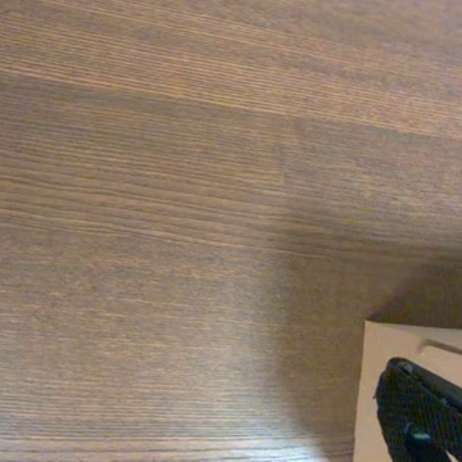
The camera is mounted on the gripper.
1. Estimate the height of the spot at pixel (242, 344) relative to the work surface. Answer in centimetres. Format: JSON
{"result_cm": 0.0}
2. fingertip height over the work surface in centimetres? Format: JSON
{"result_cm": 20.2}
